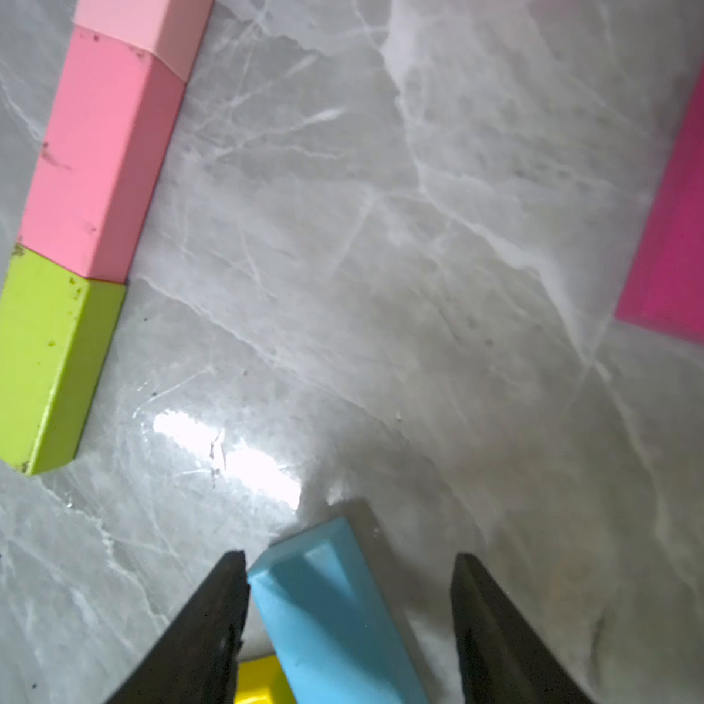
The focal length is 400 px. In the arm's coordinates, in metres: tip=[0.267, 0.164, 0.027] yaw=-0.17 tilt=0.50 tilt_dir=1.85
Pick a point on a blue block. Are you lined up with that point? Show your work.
Blue block: at (336, 639)
Where the gripper would land: (358, 562)
Error right in the image ≈ -0.004 m
Error up in the image ≈ -0.017 m
Image right, in the arm's axes = (cos(yaw), sin(yaw)) = (cos(-0.17), sin(-0.17)) = (0.986, -0.169)
Image up, in the arm's axes = (-sin(yaw), cos(yaw)) = (0.169, 0.986)
Move = error right * image right + error up * image up = -0.004 * (0.986, -0.169) + (-0.017) * (0.169, 0.986) = (-0.007, -0.016) m
Target = tip + move = (0.267, 0.164) + (-0.007, -0.016) = (0.260, 0.148) m
Length of the move = sqrt((-0.007)^2 + (-0.016)^2) = 0.017 m
Lined up (within 0.02 m)? 0.017 < 0.02, so yes
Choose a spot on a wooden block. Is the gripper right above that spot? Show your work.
Wooden block: at (58, 311)
Where the gripper would land: (358, 562)
Error right in the image ≈ -0.088 m
Error up in the image ≈ 0.060 m
Image right, in the arm's axes = (cos(yaw), sin(yaw)) = (cos(-0.17), sin(-0.17)) = (0.986, -0.169)
Image up, in the arm's axes = (-sin(yaw), cos(yaw)) = (0.169, 0.986)
Move = error right * image right + error up * image up = -0.088 * (0.986, -0.169) + 0.060 * (0.169, 0.986) = (-0.077, 0.074) m
Target = tip + move = (0.267, 0.164) + (-0.077, 0.074) = (0.190, 0.238) m
Length of the move = sqrt((-0.077)^2 + 0.074^2) = 0.107 m
Lined up (within 0.02 m)? 0.107 >= 0.02, so no
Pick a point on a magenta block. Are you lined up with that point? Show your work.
Magenta block: at (117, 104)
Where the gripper would land: (358, 562)
Error right in the image ≈ -0.066 m
Error up in the image ≈ 0.112 m
Image right, in the arm's axes = (cos(yaw), sin(yaw)) = (cos(-0.17), sin(-0.17)) = (0.986, -0.169)
Image up, in the arm's axes = (-sin(yaw), cos(yaw)) = (0.169, 0.986)
Move = error right * image right + error up * image up = -0.066 * (0.986, -0.169) + 0.112 * (0.169, 0.986) = (-0.046, 0.122) m
Target = tip + move = (0.267, 0.164) + (-0.046, 0.122) = (0.221, 0.286) m
Length of the move = sqrt((-0.046)^2 + 0.122^2) = 0.130 m
Lined up (within 0.02 m)? 0.130 >= 0.02, so no
